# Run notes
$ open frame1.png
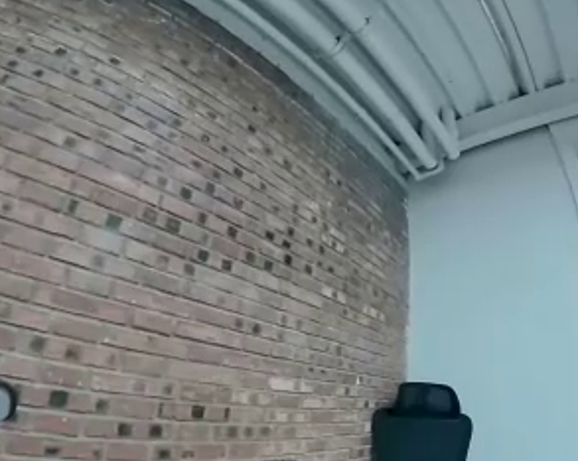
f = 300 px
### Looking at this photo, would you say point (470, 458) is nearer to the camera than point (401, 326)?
Yes

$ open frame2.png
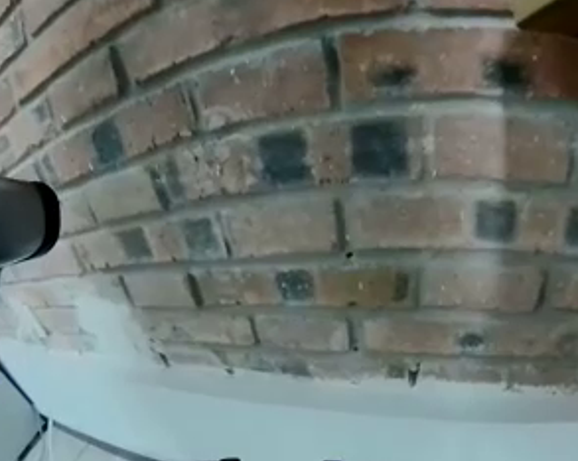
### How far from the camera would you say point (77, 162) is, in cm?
30.8 cm

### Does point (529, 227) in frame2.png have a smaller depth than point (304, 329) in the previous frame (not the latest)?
Yes

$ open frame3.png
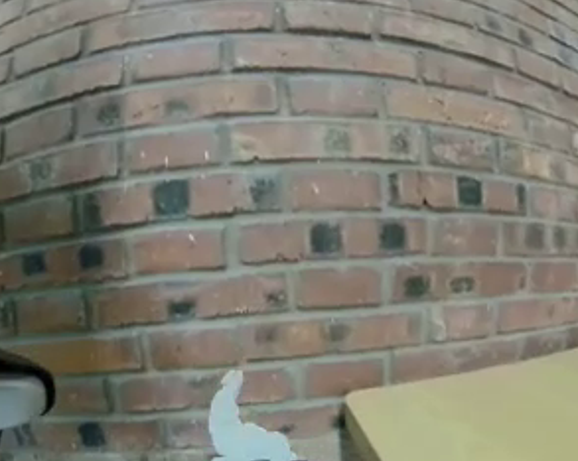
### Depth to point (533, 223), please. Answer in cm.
39.3 cm

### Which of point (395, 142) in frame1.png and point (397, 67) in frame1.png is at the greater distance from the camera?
Point (395, 142) in frame1.png

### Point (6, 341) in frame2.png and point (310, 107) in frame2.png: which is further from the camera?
Point (6, 341) in frame2.png

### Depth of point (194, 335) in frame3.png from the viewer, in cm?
32.1 cm

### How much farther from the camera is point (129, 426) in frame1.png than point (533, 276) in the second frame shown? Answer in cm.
35.7 cm

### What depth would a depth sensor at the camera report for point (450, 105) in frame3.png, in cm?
38.5 cm

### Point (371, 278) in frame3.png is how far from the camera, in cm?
35.4 cm

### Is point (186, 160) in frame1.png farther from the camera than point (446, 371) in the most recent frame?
Yes

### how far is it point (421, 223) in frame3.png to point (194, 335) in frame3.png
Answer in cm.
31.2 cm

